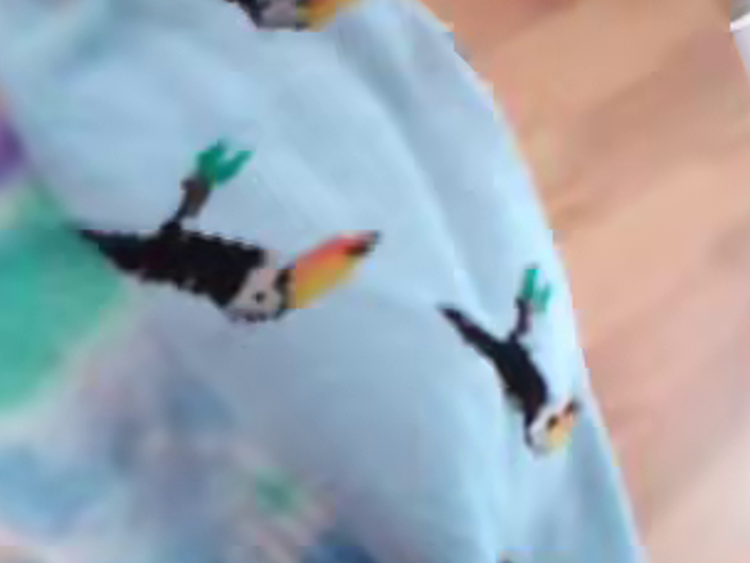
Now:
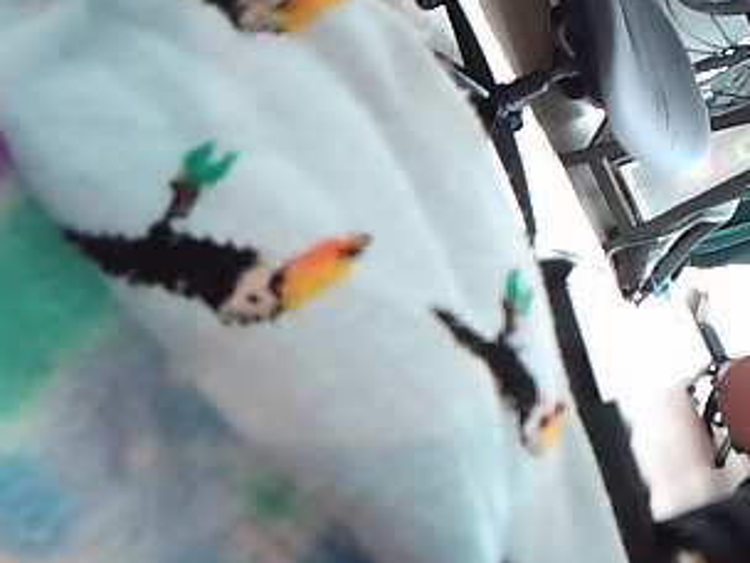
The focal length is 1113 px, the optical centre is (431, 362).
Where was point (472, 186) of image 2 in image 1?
moved
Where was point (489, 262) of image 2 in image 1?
moved
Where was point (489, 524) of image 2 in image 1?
moved
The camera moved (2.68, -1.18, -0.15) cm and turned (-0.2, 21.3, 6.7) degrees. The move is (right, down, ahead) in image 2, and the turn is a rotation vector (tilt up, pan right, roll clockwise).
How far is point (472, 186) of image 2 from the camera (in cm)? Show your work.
Same point in image 1: it moved, so can't triangulate
Estimated depth ≈ 14.3 cm
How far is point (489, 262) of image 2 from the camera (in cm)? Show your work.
Same point in image 1: it moved, so can't triangulate
Estimated depth ≈ 13.9 cm
